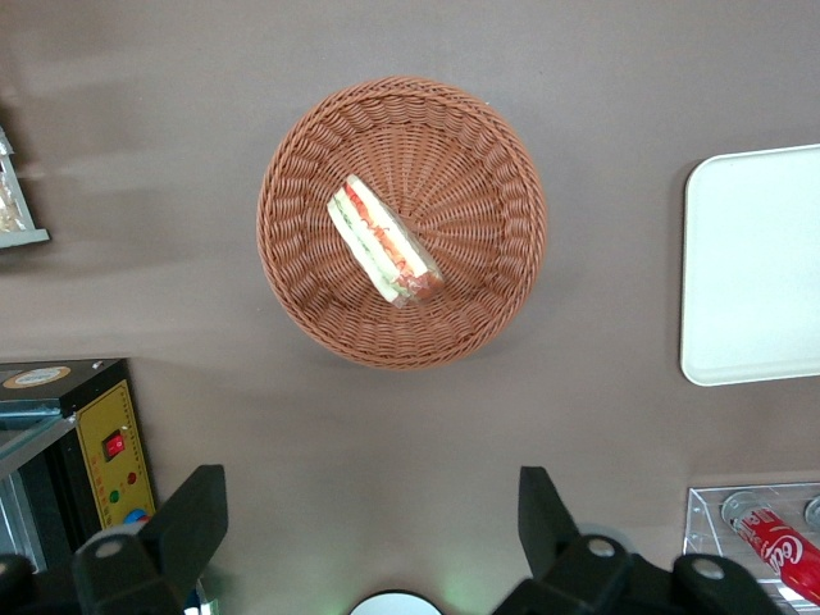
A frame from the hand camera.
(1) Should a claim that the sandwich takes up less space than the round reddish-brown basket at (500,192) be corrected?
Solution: no
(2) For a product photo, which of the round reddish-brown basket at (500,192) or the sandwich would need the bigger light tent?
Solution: the round reddish-brown basket
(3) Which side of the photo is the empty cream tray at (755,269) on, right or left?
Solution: right
